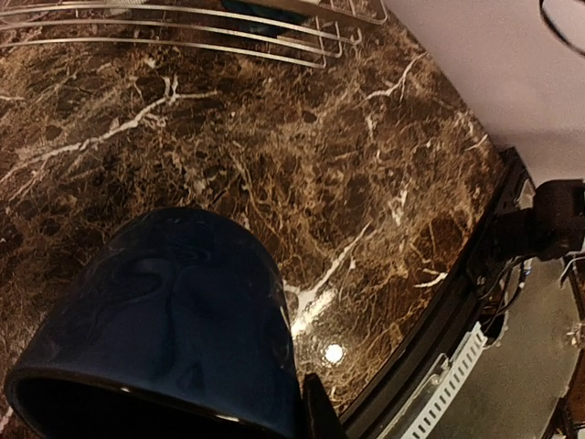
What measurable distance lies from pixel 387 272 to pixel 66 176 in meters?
0.31

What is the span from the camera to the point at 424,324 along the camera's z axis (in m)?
0.31

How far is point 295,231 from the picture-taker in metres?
0.28

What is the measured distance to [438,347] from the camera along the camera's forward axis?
1.021ft

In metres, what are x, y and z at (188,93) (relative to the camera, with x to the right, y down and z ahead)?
(-0.089, -0.118, 0.268)

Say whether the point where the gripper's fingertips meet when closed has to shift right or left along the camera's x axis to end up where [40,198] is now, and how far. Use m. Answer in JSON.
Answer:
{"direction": "left", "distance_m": 0.203}

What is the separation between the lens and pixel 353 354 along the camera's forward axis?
274 mm

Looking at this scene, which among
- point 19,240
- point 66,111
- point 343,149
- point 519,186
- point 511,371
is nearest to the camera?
point 19,240

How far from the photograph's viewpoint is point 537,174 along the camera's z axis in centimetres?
46.1

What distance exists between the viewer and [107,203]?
225 mm

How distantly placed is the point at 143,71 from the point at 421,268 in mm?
353

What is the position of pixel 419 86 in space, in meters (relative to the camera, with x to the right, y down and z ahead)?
(0.191, -0.190, 0.390)

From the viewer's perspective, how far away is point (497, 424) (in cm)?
33.1

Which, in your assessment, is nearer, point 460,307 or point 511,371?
point 460,307

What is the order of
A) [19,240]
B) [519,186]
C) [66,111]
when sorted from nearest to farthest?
[19,240] → [66,111] → [519,186]

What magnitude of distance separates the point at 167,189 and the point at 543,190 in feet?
1.34

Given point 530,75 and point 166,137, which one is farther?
point 530,75

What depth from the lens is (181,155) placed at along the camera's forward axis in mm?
255

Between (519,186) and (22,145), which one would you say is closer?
(22,145)

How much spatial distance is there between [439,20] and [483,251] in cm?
39.8

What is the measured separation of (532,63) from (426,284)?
15.98 inches

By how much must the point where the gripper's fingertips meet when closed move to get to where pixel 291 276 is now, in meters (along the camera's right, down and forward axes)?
(0.003, -0.006, 0.175)

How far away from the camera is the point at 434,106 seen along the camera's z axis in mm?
393

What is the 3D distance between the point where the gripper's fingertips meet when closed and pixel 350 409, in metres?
0.22

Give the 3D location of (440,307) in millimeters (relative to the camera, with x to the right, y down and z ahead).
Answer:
(179, 100, 322)

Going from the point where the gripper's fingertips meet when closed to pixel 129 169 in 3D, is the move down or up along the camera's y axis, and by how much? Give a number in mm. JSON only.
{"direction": "up", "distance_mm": 96}

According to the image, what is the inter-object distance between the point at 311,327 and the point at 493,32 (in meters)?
0.52
